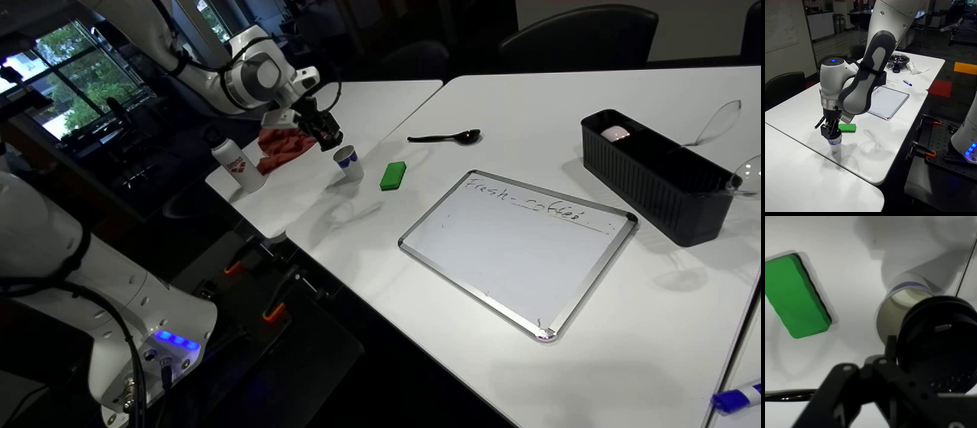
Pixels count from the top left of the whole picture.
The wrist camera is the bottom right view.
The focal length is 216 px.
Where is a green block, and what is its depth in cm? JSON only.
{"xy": [792, 297], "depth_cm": 26.7}
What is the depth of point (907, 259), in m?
0.269
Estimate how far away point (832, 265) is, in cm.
27.0
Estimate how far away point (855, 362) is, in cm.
34.6
